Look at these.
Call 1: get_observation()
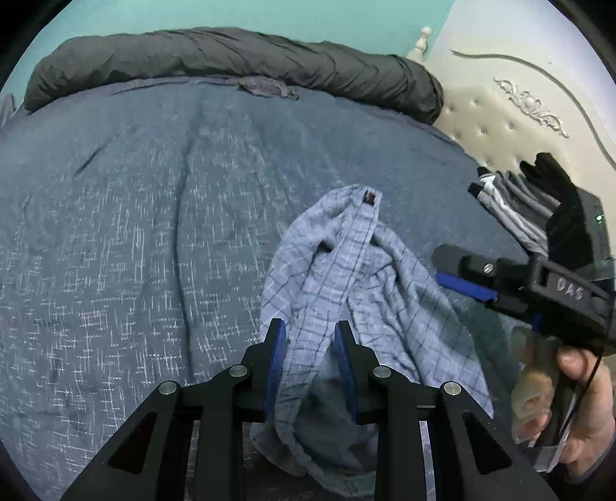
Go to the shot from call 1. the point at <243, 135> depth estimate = 30.9 cm.
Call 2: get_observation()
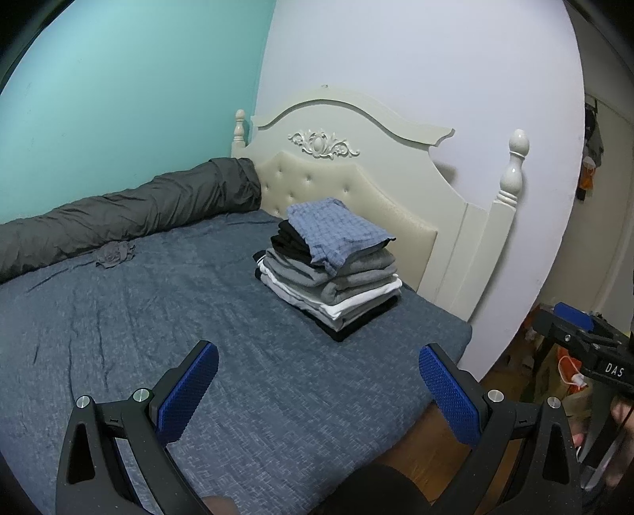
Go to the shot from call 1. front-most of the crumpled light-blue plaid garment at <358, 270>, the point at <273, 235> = The crumpled light-blue plaid garment at <358, 270>.
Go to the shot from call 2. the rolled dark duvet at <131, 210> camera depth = 84.1 cm.
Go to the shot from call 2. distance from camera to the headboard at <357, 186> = 78.9 cm.
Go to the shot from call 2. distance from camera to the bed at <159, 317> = 55.2 cm.
